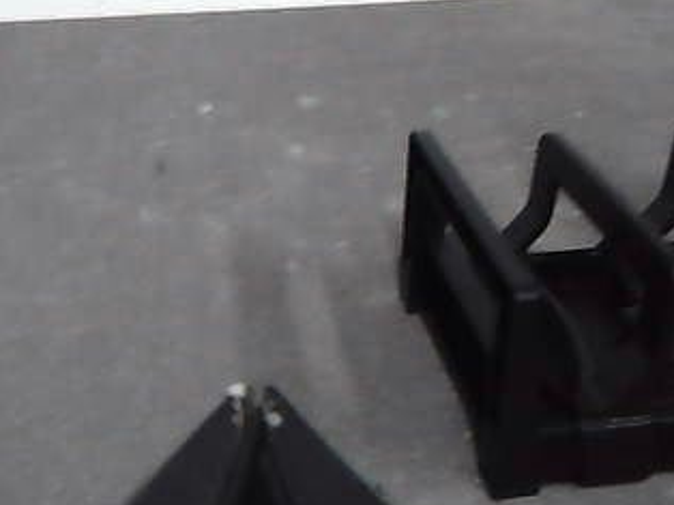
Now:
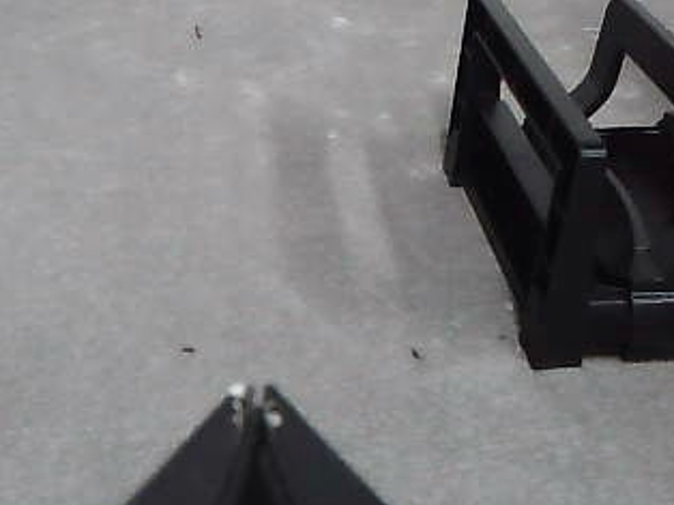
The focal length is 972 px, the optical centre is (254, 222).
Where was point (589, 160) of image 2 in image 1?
[522, 302]
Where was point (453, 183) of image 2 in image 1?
[409, 310]
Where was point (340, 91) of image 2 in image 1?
[298, 221]
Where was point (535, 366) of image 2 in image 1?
[494, 496]
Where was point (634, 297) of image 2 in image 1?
[582, 425]
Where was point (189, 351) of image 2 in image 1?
hidden
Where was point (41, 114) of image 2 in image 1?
[10, 259]
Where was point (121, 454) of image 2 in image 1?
out of view
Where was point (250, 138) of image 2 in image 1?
[212, 273]
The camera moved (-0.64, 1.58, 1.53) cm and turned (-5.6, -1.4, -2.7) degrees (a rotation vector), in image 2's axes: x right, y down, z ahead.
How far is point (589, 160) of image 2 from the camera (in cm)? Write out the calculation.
Same point in image 1: (522, 302)
Lens distortion: small
Corrected for the turn = (522, 302) rotated by (5.6, 1.4, 2.7) degrees = (545, 220)
Shift in y = 220 − 160 = 60 px
Pixels from centre = 220 − 222 = -2 px
Depth = (focal length × move down − pixels from centre × move ahead) ÷ shift = (972 × 1.58 − (-2) × 1.53) ÷ 60 = (1535.76 − (-3.06)) ÷ 60 = 1538.82 ÷ 60 = 25.6 cm
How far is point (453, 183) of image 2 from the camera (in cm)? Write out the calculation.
Same point in image 1: (409, 310)
Lens distortion: small
Corrected for the turn = (409, 310) rotated by (5.6, 1.4, 2.7) degrees = (431, 223)
Shift in y = 223 − 183 = 40 px
Pixels from centre = 223 − 222 = 1 px
Depth = (focal length × move down − pixels from centre × move ahead) ÷ shift = (972 × 1.58 − 1 × 1.53) ÷ 40 = (1535.76 − 1.53) ÷ 40 = 1534.23 ÷ 40 = 38.4 cm
